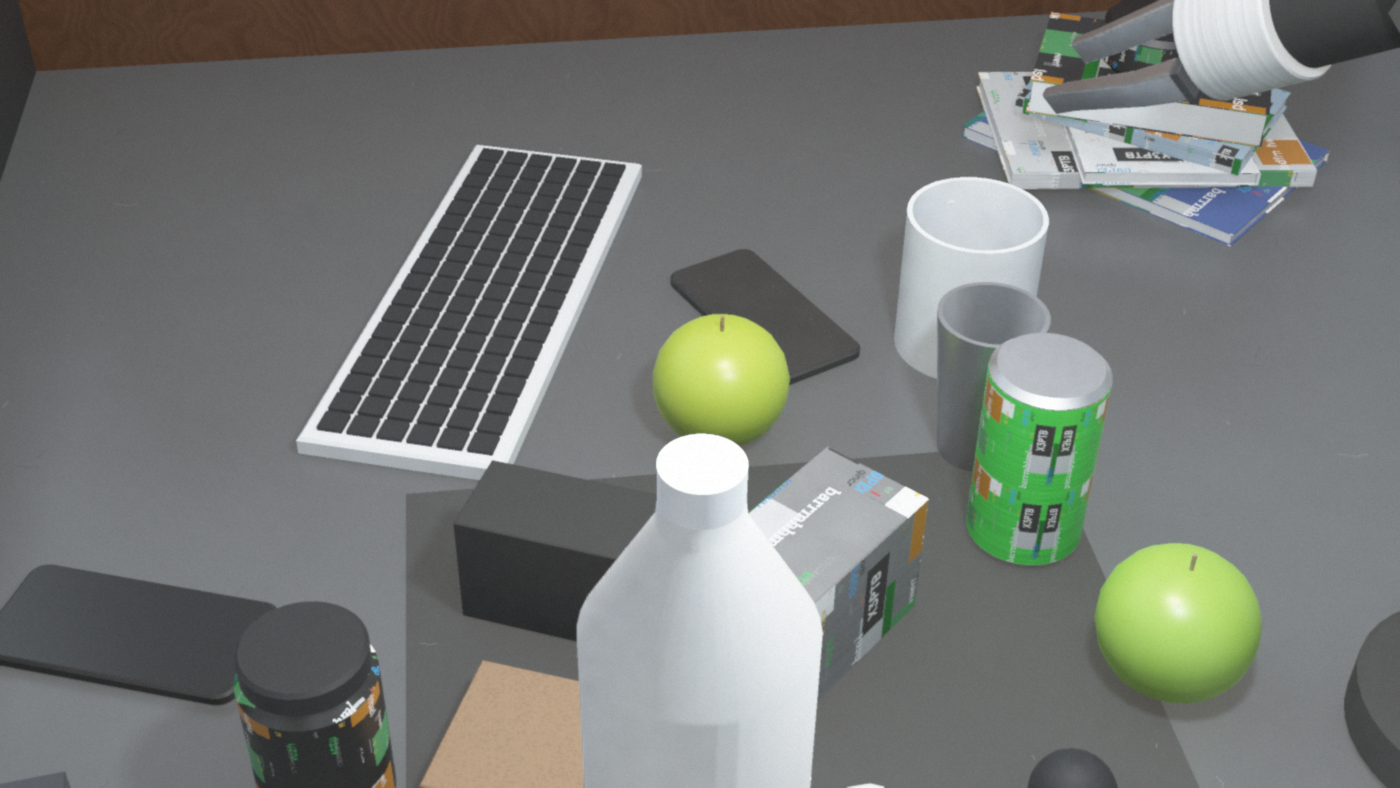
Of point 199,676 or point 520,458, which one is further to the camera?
point 520,458

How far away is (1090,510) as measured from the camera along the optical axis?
101.5cm

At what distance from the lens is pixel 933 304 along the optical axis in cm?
108.1

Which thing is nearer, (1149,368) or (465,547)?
(465,547)

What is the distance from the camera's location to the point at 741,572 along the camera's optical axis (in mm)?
577

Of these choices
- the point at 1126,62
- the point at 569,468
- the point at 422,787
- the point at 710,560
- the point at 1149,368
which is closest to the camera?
the point at 710,560

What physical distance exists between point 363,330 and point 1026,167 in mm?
502

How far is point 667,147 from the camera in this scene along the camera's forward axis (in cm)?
133.7

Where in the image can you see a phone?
(126, 633)

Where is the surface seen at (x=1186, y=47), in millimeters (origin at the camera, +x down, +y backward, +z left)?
(-204, -1012, -287)

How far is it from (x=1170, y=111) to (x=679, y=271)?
385 mm

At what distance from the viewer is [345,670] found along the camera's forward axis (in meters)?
0.767

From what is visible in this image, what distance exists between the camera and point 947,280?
3.493 feet

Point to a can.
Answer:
(1037,448)

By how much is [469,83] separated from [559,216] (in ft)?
0.801

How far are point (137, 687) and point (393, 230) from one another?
1.465 ft

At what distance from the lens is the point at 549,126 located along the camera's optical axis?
1360 millimetres

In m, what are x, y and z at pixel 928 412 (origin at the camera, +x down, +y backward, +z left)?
(0.012, -1.085, -0.144)

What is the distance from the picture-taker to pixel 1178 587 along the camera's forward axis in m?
0.858
